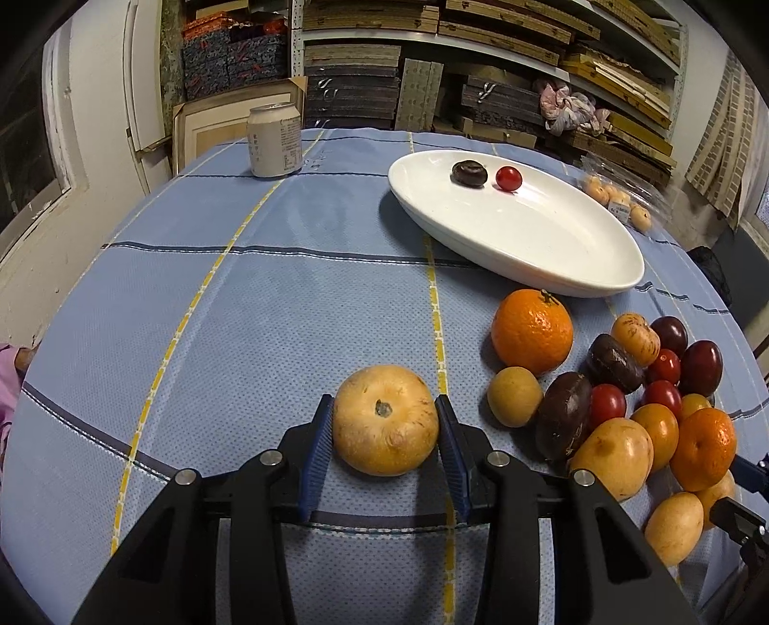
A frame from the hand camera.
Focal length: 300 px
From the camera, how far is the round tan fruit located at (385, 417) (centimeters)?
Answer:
~10.2 centimeters.
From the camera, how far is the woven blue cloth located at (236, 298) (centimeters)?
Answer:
~17.3 centimeters.
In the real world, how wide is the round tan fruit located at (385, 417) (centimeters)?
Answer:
~4.0 centimeters.
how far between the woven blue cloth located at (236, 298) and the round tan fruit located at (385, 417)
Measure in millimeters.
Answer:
~130 millimeters.
